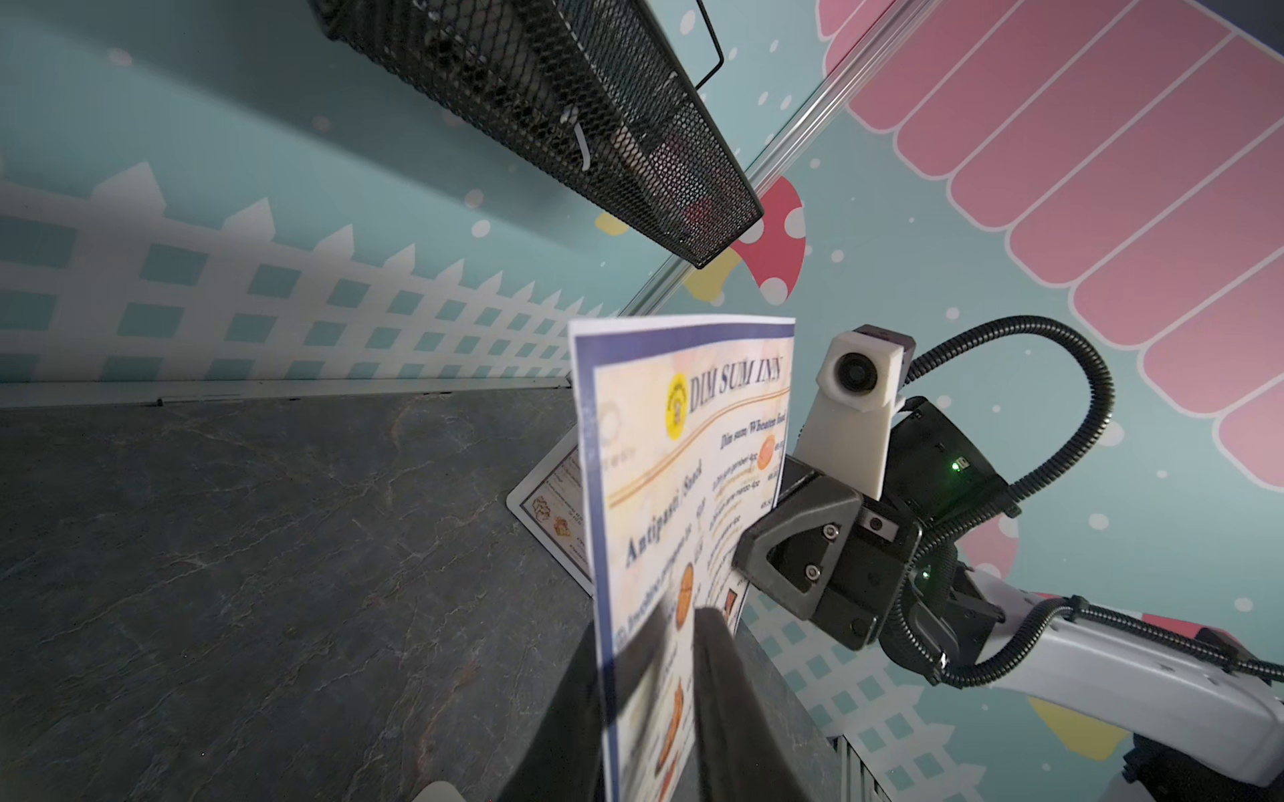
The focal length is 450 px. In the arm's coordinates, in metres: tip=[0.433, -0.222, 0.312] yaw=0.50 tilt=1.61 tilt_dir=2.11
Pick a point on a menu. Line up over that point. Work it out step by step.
Menu: pixel (679, 382)
Going straight down, the gripper lands at: (648, 642)
Error right in the image ≈ -0.030 m (as if seen from straight overhead; perspective puts the point's pixel right of the landing spot)
Error up in the image ≈ 0.014 m
Image right, in the arm's axes = (cos(yaw), sin(yaw)) = (cos(0.50), sin(0.50)) = (0.878, 0.479)
Image up, in the arm's axes = (-sin(yaw), cos(yaw)) = (-0.479, 0.878)
Move = error right × image right + error up × image up = -0.030 × (0.878, 0.479) + 0.014 × (-0.479, 0.878) = (-0.033, -0.002) m
Goal = tip + move = (0.433, -0.222) + (-0.033, -0.002) = (0.400, -0.224) m
Distance to move = √((-0.033)² + (-0.002)²) = 0.033 m
Lined up before moving (within 0.02 m)? 0.033 ≥ 0.02, so no
